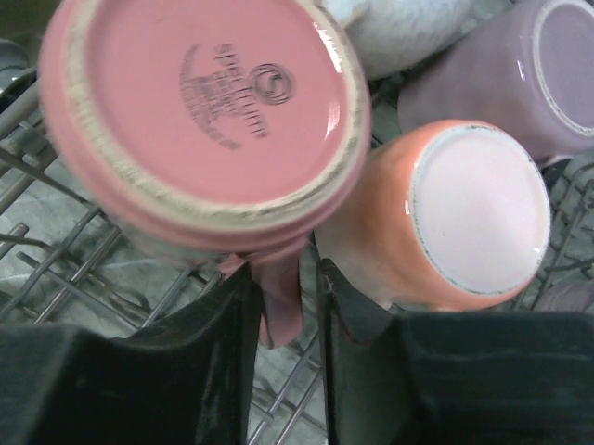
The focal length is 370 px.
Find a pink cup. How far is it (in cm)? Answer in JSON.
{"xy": [215, 133], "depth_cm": 9.1}
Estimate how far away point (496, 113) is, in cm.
17.6
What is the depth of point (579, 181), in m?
0.298
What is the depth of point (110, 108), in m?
0.085
